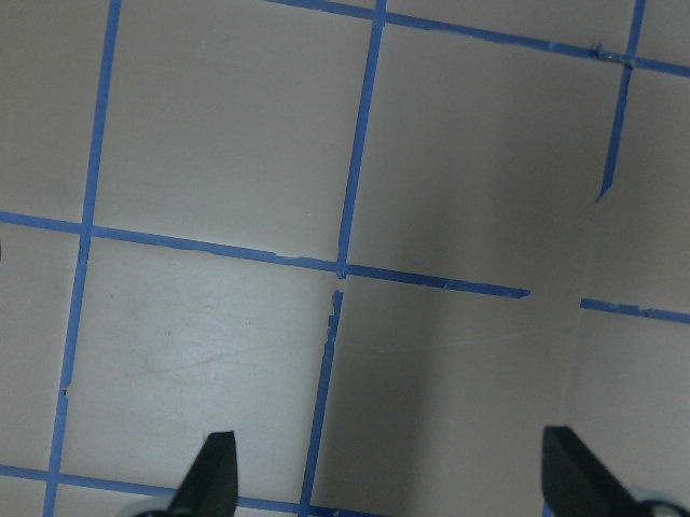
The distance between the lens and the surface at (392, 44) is 47.0 centimetres.
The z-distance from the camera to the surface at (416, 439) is 49.0 centimetres.
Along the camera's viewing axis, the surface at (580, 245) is 48.7 centimetres out.
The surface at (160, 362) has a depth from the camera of 47.5 centimetres.
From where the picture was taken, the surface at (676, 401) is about 49.9 centimetres away.
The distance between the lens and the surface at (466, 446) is 49.2 centimetres.
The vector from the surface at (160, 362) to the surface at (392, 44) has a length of 37.2 centimetres.
